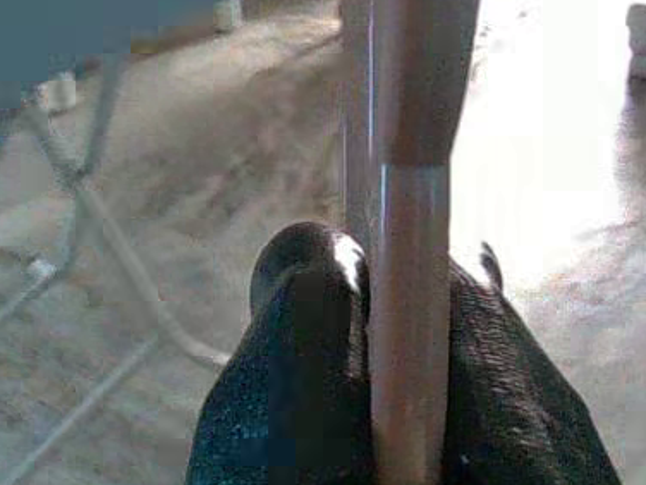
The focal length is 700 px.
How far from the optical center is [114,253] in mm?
845

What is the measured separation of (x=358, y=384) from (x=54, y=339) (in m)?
1.09

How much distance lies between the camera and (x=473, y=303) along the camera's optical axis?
71 millimetres

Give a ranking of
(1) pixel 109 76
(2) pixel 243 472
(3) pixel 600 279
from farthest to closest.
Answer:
(3) pixel 600 279
(1) pixel 109 76
(2) pixel 243 472

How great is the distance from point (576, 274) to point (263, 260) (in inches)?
46.07

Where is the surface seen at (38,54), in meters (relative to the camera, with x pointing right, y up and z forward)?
(-0.108, 0.072, 0.266)

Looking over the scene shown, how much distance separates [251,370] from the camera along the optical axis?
0.216 ft

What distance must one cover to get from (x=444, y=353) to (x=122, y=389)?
0.99 m

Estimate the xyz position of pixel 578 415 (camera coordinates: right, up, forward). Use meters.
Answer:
(0.023, -0.016, 0.064)

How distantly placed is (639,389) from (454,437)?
103.6 centimetres

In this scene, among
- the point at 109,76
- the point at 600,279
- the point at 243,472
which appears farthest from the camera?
the point at 600,279

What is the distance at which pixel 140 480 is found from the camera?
0.88m

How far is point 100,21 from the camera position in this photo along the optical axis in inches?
11.26

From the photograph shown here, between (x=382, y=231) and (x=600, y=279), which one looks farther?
(x=600, y=279)

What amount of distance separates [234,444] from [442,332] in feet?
0.07

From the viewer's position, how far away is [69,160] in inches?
31.33

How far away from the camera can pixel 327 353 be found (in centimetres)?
6.5

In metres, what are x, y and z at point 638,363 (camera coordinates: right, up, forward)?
(0.459, -0.176, 1.021)

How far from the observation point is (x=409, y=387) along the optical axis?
61 millimetres

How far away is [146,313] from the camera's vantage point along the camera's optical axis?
88.2 cm

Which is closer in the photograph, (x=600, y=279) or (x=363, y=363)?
(x=363, y=363)

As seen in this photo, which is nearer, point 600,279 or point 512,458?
point 512,458
